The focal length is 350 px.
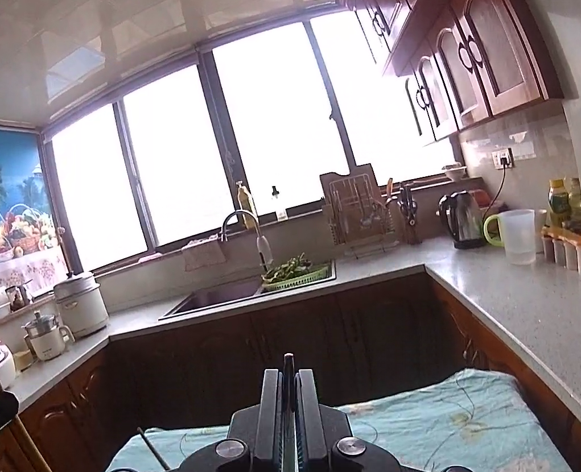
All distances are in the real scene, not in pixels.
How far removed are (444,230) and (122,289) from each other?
188.8 centimetres

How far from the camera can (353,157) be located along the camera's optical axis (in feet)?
6.333

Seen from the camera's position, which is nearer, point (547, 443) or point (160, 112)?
point (547, 443)

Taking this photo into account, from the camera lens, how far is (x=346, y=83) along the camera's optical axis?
6.210 feet

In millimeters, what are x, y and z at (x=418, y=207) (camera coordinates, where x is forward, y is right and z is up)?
(1644, 625, 154)

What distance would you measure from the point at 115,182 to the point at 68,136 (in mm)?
579

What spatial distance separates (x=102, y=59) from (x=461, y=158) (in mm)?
2154

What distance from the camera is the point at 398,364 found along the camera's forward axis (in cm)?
128.4

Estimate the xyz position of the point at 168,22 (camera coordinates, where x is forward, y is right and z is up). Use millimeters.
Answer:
(1563, -634, 1184)

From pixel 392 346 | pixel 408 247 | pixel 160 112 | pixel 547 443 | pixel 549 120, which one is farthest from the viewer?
pixel 160 112

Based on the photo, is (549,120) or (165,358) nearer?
(549,120)

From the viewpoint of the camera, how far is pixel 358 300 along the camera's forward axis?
4.174 ft

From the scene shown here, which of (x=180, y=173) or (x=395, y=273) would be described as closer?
(x=395, y=273)

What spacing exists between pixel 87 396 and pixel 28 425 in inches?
13.56

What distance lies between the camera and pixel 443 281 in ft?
3.318

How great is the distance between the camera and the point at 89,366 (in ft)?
4.039

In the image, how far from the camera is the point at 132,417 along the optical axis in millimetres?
1376

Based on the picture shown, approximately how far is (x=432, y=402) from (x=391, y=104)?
5.721 feet

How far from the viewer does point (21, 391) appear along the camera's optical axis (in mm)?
913

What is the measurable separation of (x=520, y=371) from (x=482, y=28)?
0.902m

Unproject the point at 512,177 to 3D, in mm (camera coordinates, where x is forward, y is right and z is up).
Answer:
(1314, 975, 295)

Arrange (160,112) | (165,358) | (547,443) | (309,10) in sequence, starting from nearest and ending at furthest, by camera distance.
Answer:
(547,443), (165,358), (309,10), (160,112)

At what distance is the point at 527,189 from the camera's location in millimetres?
1208
